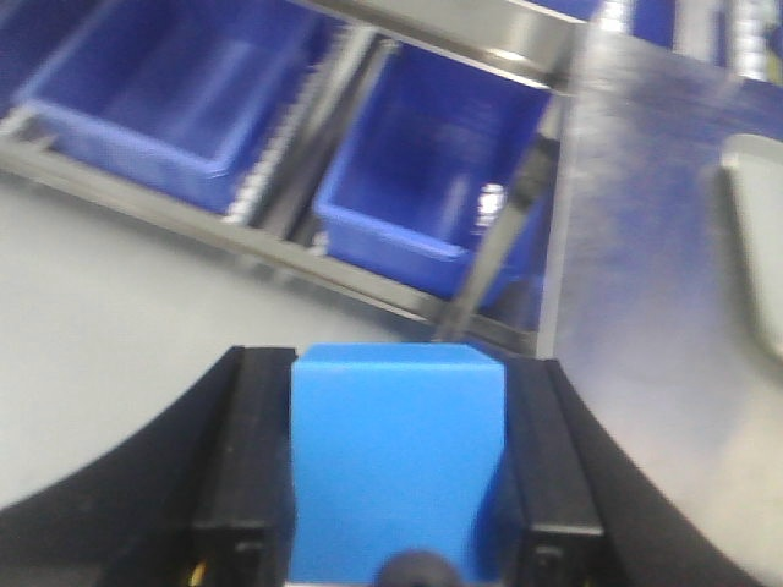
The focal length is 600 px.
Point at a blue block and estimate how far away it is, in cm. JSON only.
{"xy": [398, 422], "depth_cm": 9.7}
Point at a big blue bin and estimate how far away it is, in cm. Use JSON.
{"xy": [164, 94], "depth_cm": 112.1}
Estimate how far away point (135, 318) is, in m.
1.015
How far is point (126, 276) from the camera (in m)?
1.128
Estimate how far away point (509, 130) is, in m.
1.046
